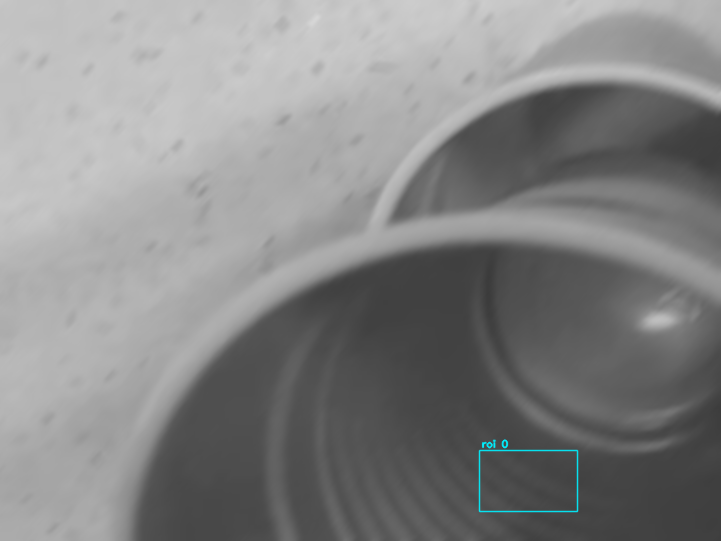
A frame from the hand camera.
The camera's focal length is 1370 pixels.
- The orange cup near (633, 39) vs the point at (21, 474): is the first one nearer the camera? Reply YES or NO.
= YES
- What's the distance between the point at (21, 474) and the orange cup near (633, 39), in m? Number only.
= 0.228
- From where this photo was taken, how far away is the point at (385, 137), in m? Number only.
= 0.369
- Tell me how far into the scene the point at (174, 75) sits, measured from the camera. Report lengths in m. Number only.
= 0.375
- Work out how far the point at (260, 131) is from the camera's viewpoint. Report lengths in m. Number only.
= 0.375
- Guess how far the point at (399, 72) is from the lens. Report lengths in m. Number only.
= 0.361
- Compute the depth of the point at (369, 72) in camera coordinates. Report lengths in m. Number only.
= 0.363
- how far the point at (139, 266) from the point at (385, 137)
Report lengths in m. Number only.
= 0.080
